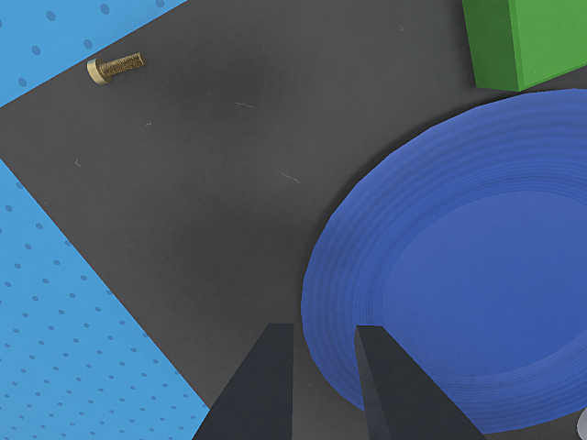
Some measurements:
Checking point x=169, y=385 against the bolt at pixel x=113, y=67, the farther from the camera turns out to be point x=169, y=385.
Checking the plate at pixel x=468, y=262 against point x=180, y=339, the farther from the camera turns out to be point x=180, y=339.
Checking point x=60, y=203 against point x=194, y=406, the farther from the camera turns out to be point x=194, y=406.
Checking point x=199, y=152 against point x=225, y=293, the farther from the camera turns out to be point x=225, y=293.
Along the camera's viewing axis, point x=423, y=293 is 22.1 cm out.
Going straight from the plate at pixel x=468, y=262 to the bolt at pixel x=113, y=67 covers 23.0 cm.
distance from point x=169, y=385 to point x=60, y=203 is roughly 16.6 cm
